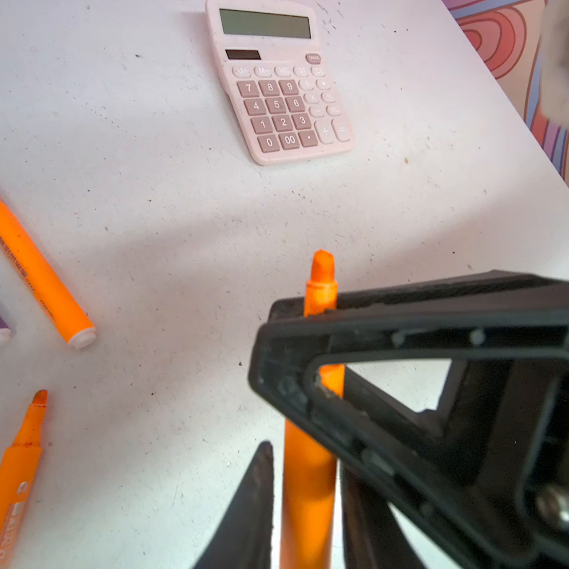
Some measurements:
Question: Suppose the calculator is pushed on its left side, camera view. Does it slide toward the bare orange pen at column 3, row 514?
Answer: no

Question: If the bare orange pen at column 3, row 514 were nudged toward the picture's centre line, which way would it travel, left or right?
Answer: right

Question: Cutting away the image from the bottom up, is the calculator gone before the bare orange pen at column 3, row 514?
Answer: no

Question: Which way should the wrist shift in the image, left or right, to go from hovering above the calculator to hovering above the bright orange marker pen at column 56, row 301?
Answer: left

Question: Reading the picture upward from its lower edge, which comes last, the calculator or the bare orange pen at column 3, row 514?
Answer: the calculator

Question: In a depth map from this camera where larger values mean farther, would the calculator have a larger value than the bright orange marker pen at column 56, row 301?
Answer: yes

